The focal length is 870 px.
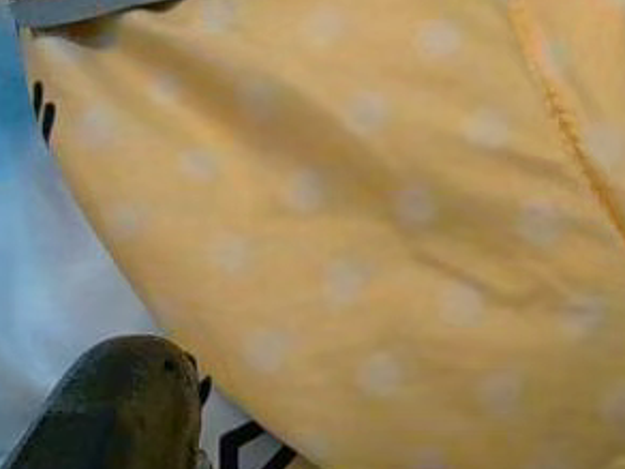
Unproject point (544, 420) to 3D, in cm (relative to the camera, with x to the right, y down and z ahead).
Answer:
(6.0, 4.9, 22.2)

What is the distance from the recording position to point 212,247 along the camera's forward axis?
23.3 cm

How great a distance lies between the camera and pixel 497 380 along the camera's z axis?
0.220 meters

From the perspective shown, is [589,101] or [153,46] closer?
[589,101]

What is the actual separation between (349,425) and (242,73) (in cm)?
9.8

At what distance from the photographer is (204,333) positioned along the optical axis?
236 mm

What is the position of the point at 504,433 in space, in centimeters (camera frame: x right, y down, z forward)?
(5.0, 5.2, 22.3)

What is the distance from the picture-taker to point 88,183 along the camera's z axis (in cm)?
25.0

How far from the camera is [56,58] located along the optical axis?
25.5 centimetres

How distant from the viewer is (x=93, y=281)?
26.9cm

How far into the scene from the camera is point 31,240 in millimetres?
272

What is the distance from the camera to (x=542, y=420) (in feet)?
0.727

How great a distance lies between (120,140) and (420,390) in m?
0.107

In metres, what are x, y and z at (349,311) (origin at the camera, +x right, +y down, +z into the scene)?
(0.010, 0.020, 0.223)

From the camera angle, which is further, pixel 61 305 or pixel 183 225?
pixel 61 305

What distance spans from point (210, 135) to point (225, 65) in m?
0.019

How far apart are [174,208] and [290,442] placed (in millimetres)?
70

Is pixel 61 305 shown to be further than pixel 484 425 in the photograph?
Yes

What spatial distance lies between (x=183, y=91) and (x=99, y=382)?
17.2cm

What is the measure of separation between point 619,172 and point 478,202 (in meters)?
0.036

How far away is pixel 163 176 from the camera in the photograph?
9.53 inches
